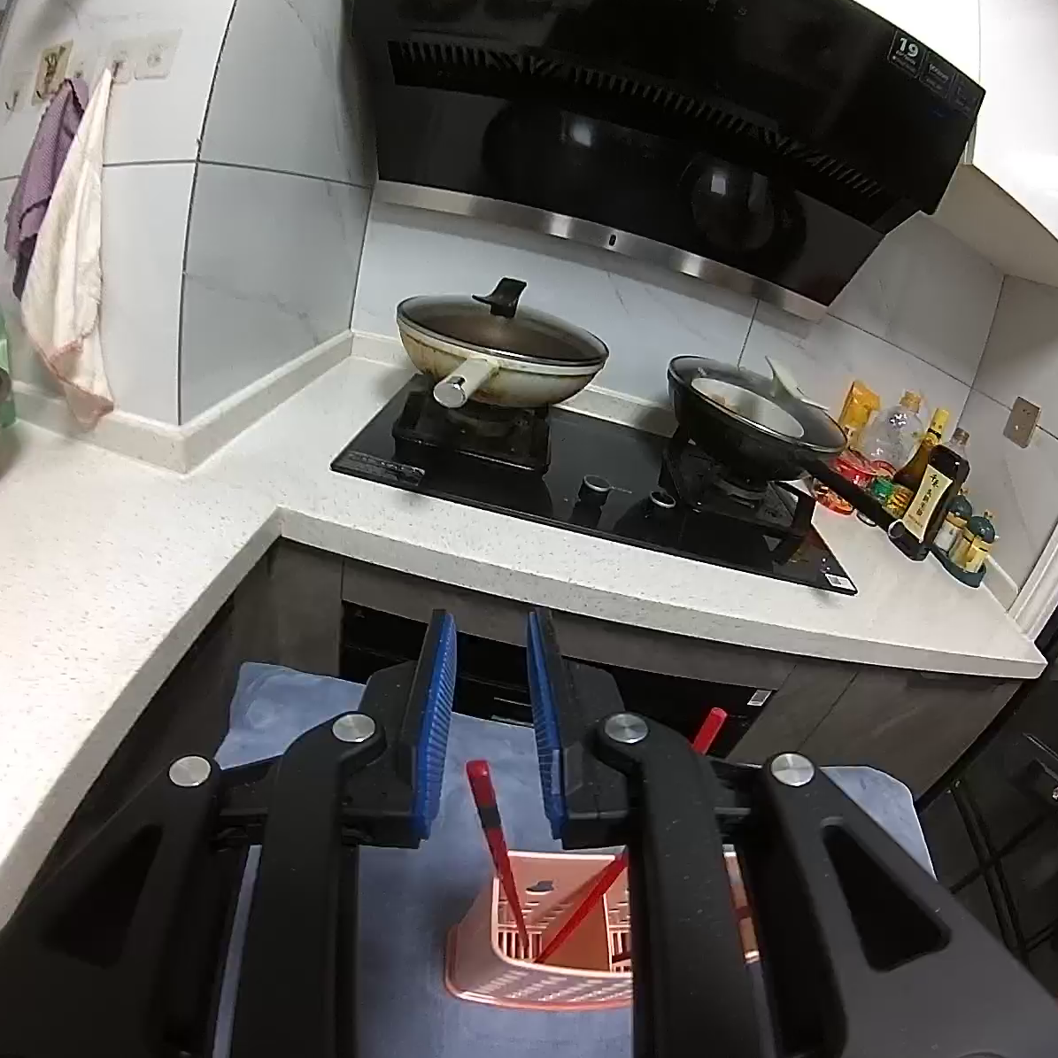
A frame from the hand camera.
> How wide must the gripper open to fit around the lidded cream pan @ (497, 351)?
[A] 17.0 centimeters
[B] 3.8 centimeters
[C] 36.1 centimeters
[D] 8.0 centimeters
A
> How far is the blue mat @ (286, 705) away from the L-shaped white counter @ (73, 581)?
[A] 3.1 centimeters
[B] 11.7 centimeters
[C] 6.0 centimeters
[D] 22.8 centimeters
D
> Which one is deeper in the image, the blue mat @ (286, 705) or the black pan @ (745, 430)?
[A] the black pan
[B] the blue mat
A
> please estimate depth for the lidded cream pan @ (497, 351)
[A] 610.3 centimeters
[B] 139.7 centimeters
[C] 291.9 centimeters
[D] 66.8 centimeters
D
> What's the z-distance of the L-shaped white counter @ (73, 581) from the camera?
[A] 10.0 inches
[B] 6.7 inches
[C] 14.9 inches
C
